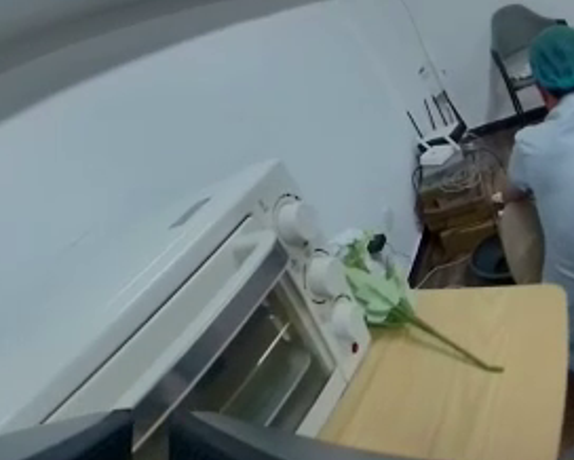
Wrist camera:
Estimate the camera's range to the spot at pixel (349, 311). Give it in cm.
Answer:
36 centimetres
Say the depth of the spot at pixel (201, 235). Give it in cm.
Answer:
24 centimetres
Judging from the image, how far is the spot at pixel (201, 235) from the spot at pixel (321, 317)? Give it in cm.
Answer:
16 centimetres
